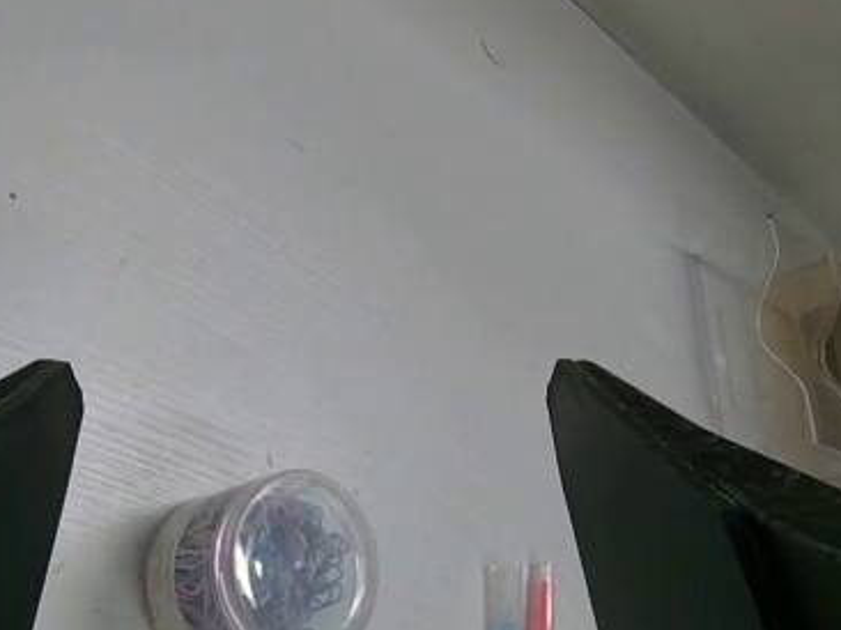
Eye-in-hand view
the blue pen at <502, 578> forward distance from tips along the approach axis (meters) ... 0.068
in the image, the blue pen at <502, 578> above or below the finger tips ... below
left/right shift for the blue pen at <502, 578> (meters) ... right by 0.076
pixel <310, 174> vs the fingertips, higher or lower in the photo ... higher
